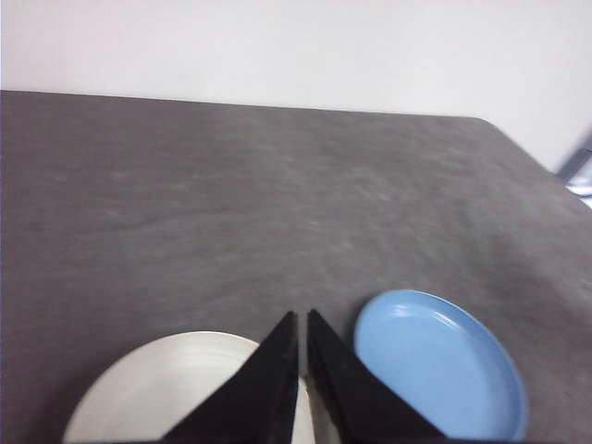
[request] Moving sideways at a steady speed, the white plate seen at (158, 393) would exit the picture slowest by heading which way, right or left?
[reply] Right.
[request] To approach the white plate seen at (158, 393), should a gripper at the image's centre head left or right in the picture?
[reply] Left.
